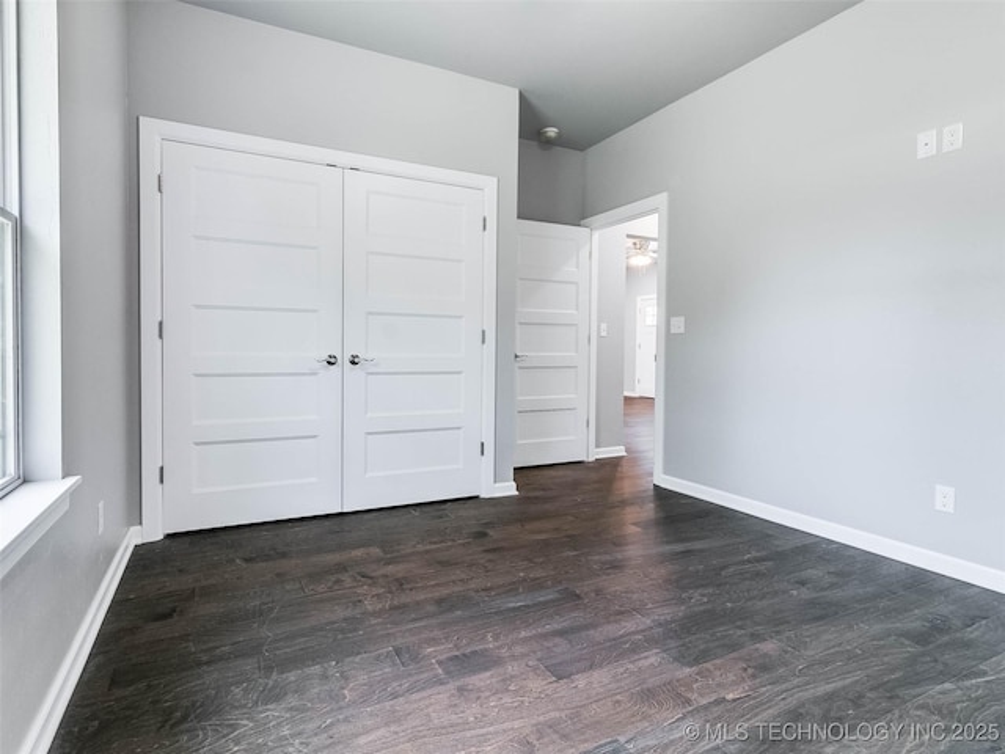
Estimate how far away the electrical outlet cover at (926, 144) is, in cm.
248.4
